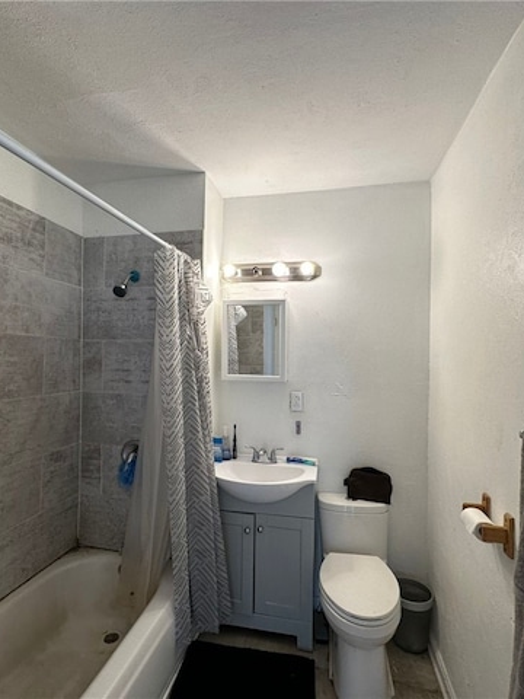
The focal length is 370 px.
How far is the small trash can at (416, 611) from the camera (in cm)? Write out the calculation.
Edge pixels: (416, 580), (411, 653)
Actual size ≈ 35.6 cm
Size in pixels = √((416 − 411)² + (653 − 580)²) = 73 px
Distance from the camera = focal length × actual size ÷ size in pixels = 370 × 35.6 ÷ 73 = 180.4 cm
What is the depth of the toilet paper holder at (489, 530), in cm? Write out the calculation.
Edge pixels: (462, 503), (515, 550)
Actual size ≈ 20.3 cm
Size in pixels = √((515 − 462)² + (550 − 503)²) = 71 px
Distance from the camera = focal length × actual size ÷ size in pixels = 370 × 20.3 ÷ 71 = 105.8 cm
